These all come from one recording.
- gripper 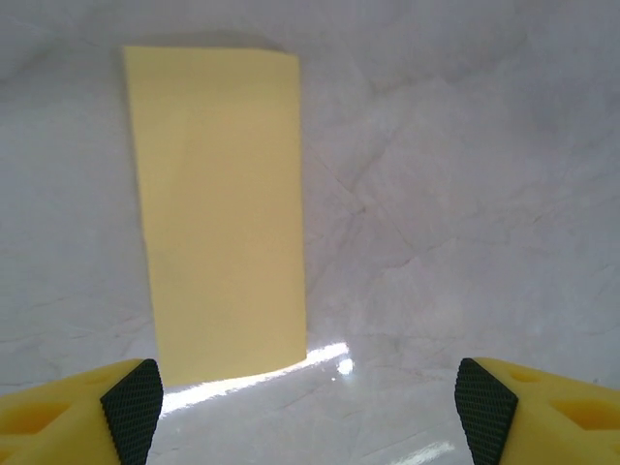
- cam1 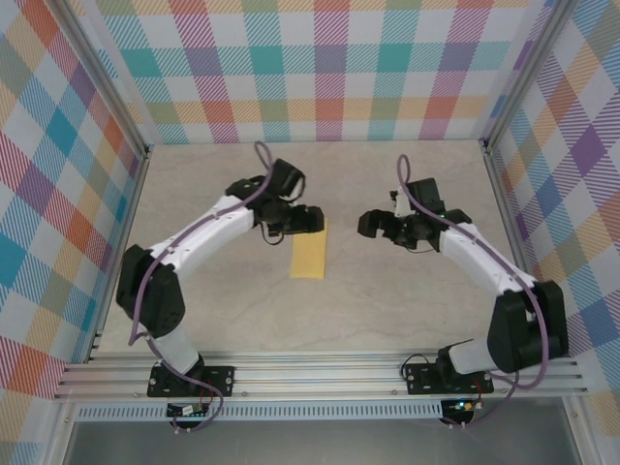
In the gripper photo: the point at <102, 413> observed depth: 6.8cm.
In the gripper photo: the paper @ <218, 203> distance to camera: 22.8cm.
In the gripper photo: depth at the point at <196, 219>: 22.4cm.
